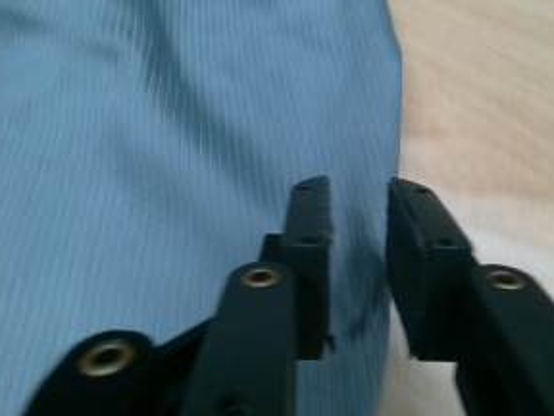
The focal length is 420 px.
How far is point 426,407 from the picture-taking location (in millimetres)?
108

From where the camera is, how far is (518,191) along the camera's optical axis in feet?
0.437

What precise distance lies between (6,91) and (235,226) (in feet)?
0.360

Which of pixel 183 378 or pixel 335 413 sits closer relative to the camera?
pixel 183 378

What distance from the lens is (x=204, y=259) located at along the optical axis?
0.432 feet

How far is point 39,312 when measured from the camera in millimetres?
129

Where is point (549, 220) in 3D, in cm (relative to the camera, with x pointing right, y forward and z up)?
(8.9, 12.8, -0.4)

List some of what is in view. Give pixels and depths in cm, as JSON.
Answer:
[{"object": "cloth", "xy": [129, 162], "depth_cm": 15.1}]

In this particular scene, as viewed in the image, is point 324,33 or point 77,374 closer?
point 77,374

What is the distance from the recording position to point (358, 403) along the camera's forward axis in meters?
0.090

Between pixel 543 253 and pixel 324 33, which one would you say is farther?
pixel 324 33

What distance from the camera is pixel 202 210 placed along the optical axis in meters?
0.140

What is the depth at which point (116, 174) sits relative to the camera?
149 millimetres

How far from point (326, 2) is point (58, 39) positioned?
11.3 centimetres

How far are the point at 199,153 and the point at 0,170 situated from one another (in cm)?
6.7

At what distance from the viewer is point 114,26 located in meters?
0.182

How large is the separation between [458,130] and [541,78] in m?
0.046

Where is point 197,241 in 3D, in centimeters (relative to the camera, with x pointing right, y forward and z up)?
(-2.4, 13.5, -1.0)
